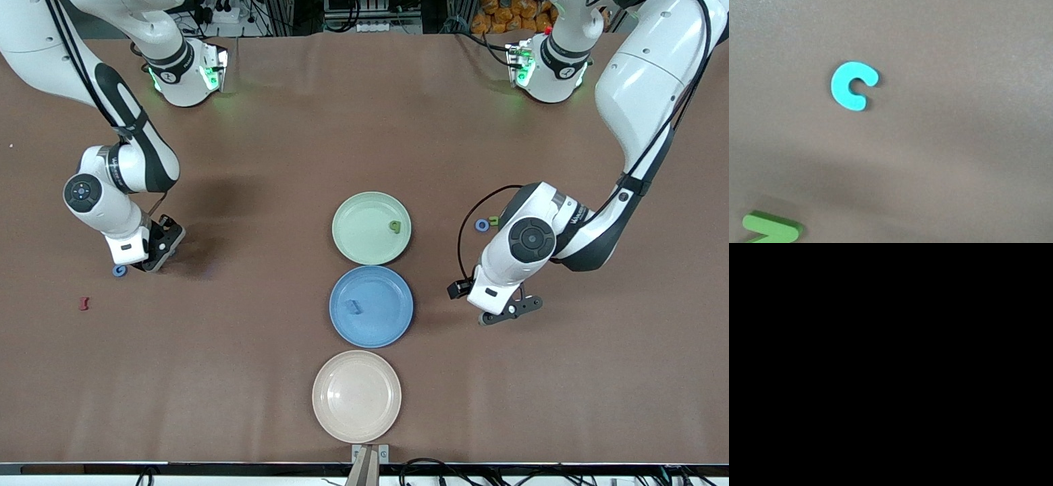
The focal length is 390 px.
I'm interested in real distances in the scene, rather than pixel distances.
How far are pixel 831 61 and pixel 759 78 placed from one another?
0.040 metres

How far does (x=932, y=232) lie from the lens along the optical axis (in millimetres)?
224

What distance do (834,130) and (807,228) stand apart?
0.196 feet

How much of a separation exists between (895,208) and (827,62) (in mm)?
90

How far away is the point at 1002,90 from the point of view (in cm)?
21.1

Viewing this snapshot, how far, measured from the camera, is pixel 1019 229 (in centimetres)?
22.3

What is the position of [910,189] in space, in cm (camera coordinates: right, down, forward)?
(1.1, 3.8, 22.0)

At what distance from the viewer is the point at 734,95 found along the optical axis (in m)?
0.213

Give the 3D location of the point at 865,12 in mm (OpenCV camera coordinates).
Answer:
(-13, -57, 205)

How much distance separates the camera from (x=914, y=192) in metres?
0.220

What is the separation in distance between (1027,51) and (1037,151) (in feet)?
0.180

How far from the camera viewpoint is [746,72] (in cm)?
21.1

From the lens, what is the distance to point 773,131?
0.708ft

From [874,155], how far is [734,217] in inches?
3.48

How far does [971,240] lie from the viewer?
225 mm

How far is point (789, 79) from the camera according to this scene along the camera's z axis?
211mm

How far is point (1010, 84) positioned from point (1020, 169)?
0.158ft

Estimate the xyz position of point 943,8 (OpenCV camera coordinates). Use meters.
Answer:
(0.027, -0.059, 0.204)
